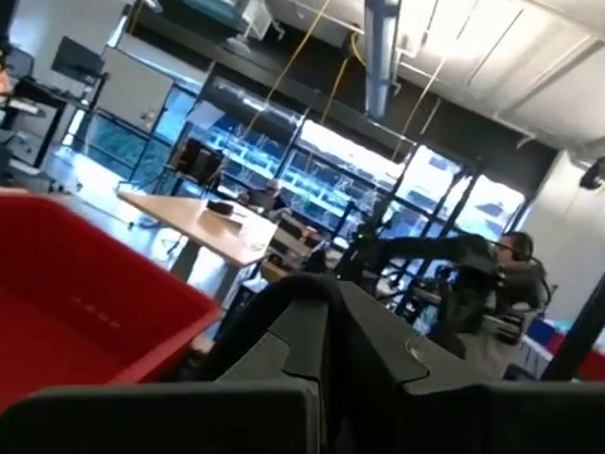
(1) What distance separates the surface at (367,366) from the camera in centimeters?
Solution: The camera is 7.2 centimetres from the surface at (367,366).
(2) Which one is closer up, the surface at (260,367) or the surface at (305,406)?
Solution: The surface at (305,406), by the look of it.
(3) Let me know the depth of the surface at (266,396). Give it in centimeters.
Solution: Close to 3.5 centimetres.
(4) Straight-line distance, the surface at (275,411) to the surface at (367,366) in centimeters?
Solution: Best guess: 4.1 centimetres.
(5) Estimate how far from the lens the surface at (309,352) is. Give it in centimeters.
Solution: 6.7 centimetres, roughly.
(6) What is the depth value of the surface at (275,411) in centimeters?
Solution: Close to 3.5 centimetres.
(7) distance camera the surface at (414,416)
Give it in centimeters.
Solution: 5.2 centimetres from the camera.
